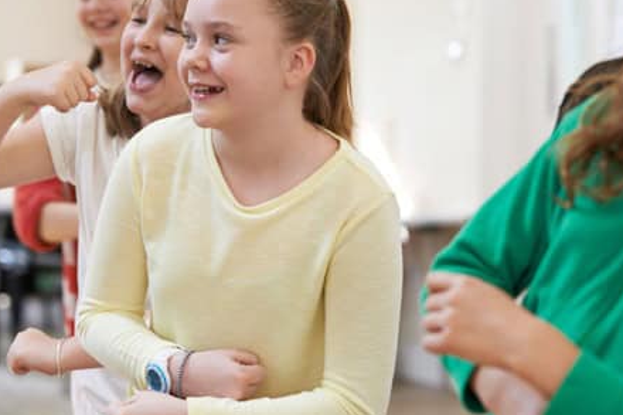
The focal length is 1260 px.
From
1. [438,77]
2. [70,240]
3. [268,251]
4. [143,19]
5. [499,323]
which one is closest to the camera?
[499,323]

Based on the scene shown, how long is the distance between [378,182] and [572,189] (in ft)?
1.35

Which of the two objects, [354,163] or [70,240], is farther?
[70,240]

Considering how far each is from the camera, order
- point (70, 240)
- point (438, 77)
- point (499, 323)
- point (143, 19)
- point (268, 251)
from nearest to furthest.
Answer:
1. point (499, 323)
2. point (268, 251)
3. point (143, 19)
4. point (70, 240)
5. point (438, 77)

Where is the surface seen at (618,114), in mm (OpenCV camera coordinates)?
(327, -100, 1340)

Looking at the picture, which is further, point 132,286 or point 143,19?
point 143,19

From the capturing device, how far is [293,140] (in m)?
1.73

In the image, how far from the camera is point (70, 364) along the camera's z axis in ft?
6.52

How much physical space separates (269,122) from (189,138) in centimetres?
13

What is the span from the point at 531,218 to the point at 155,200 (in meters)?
0.58

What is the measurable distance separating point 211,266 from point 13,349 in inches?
20.7

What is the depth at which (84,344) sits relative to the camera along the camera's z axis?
1.81 meters

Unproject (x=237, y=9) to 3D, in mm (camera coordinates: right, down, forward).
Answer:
(-99, -264, 1685)

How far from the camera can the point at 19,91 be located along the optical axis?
2087mm

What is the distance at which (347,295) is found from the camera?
1.64 metres

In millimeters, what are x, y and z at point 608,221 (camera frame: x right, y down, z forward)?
(310, 15, 1317)

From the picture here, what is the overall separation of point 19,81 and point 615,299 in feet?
3.86

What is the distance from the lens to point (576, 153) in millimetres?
1344

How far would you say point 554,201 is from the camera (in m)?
1.39

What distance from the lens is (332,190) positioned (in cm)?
168

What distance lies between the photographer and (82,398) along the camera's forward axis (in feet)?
7.46

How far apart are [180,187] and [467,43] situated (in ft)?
15.3

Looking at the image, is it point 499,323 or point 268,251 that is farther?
point 268,251
